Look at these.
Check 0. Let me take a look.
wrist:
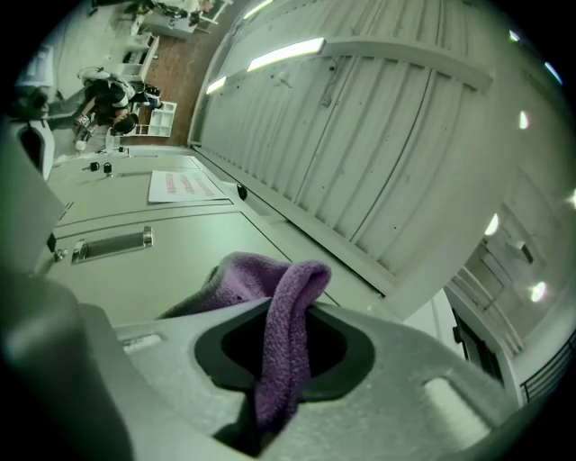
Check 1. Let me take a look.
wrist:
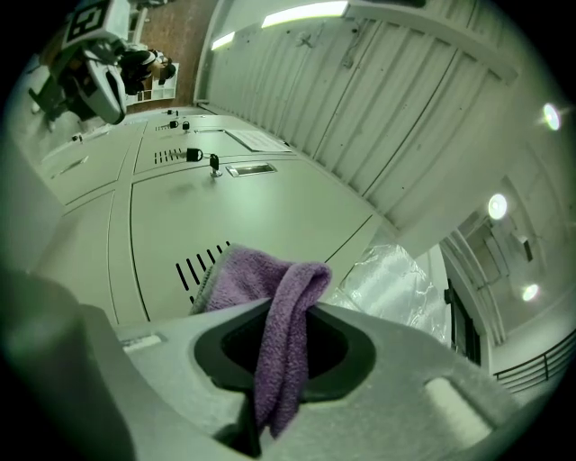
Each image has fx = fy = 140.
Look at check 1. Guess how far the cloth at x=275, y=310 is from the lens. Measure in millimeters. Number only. 80
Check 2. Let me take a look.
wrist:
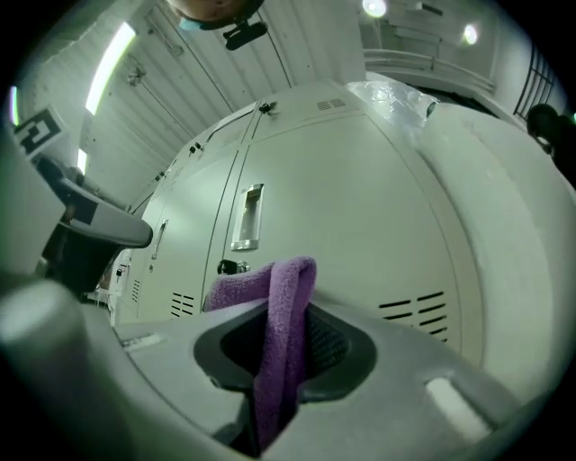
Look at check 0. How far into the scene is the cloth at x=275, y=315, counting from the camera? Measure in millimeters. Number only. 77
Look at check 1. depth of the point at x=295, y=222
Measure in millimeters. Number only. 200
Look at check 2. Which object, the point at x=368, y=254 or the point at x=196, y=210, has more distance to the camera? point at x=196, y=210
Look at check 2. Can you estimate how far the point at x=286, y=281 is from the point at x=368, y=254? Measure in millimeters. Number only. 84
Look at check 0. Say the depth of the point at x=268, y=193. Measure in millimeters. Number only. 1648
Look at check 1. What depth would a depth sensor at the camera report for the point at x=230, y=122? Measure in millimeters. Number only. 491
